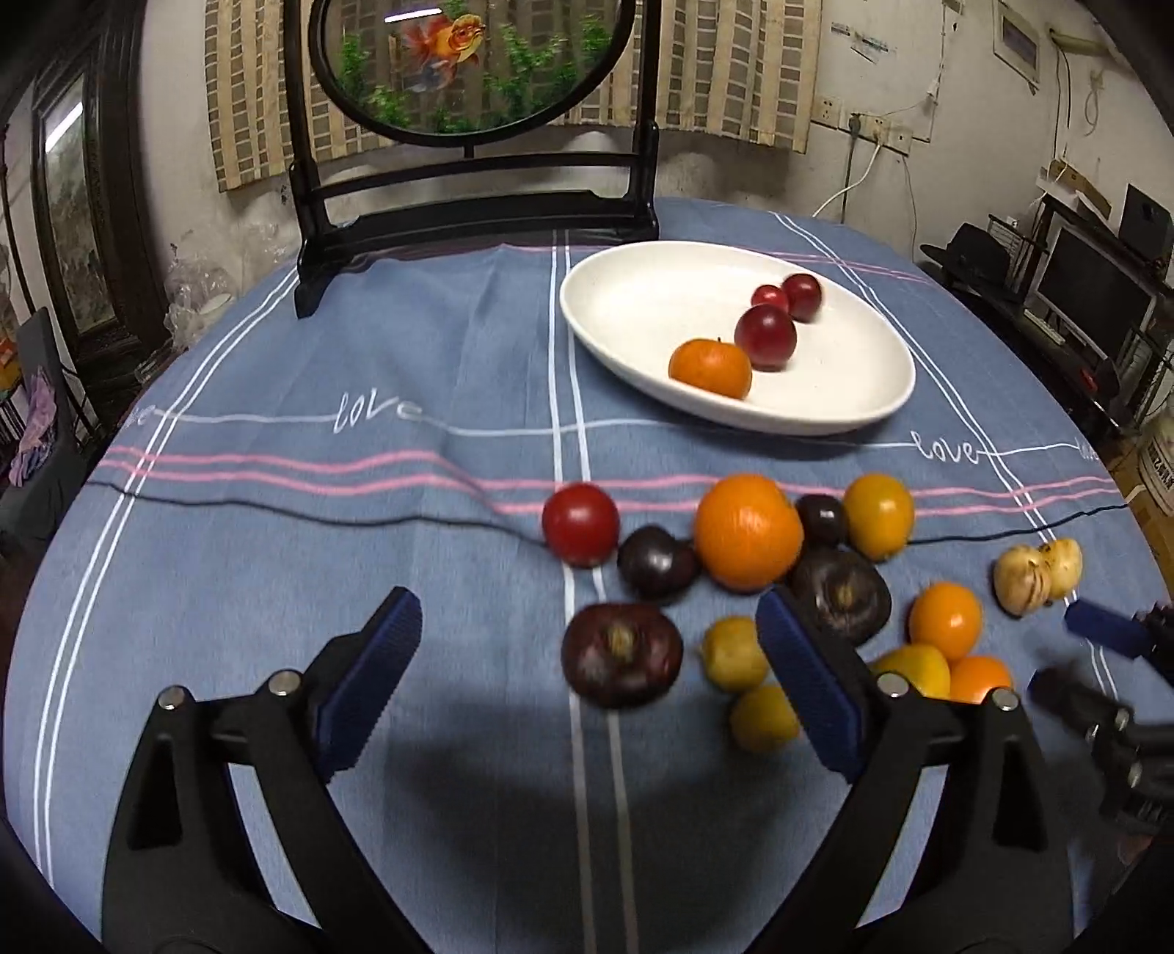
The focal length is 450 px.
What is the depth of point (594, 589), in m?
0.174
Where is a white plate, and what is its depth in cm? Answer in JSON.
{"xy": [637, 299], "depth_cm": 32.8}
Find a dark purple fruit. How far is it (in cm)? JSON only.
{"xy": [621, 650], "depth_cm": 13.8}
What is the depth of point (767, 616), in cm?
10.4
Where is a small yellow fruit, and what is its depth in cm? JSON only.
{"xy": [764, 720], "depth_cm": 11.9}
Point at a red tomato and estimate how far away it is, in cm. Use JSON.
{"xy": [580, 518], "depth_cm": 17.2}
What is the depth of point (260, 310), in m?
0.340
